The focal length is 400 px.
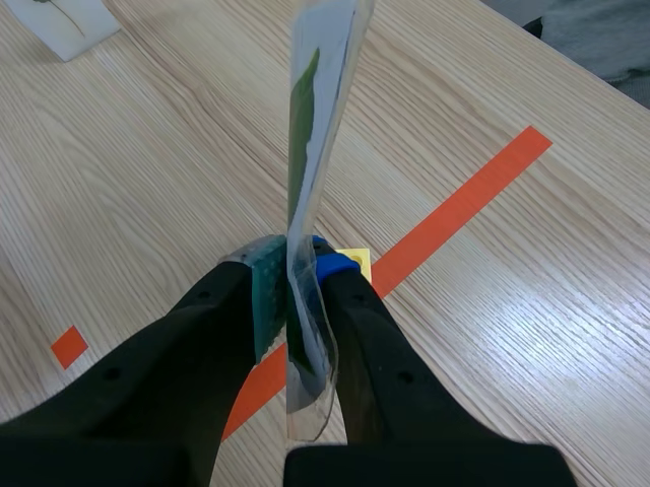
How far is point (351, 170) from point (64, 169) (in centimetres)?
22.9

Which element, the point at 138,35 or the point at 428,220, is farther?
the point at 138,35

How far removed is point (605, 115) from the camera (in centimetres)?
27.6

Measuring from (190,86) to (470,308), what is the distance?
276 mm

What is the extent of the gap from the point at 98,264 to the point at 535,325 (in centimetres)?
29.5

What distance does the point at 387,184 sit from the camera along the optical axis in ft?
0.910

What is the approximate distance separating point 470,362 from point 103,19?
398mm

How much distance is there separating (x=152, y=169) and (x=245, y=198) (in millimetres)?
80

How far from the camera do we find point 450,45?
31.1cm

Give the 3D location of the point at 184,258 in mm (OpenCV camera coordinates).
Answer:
(-102, 12, 276)

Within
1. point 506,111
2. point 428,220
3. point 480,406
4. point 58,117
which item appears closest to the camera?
point 480,406

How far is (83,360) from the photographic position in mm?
260

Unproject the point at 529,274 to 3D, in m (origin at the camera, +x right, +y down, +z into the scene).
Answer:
(0.124, 0.021, 0.247)

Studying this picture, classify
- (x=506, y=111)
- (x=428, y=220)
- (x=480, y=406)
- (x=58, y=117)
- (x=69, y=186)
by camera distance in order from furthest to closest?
(x=58, y=117)
(x=69, y=186)
(x=506, y=111)
(x=428, y=220)
(x=480, y=406)

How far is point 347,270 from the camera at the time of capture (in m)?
0.108

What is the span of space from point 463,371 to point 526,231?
0.099 m

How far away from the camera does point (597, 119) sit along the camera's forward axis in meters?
0.276

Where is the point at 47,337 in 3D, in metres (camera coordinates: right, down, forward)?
(-0.194, 0.065, 0.268)

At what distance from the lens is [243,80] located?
0.322 metres

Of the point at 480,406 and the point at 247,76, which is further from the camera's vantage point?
the point at 247,76

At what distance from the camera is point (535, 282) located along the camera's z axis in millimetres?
245

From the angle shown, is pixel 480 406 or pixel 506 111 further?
pixel 506 111

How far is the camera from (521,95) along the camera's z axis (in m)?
0.289
